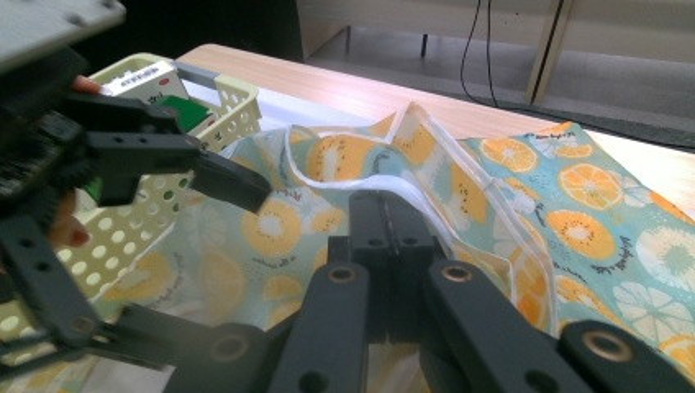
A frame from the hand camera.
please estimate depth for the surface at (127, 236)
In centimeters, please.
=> 25.7 cm
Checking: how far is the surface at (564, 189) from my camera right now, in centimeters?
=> 29.0 cm
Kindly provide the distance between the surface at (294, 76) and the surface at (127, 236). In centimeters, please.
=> 34.4 cm
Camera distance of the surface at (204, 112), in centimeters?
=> 30.1 cm
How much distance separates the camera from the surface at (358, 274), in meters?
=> 0.071 m
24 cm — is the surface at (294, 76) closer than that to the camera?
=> No
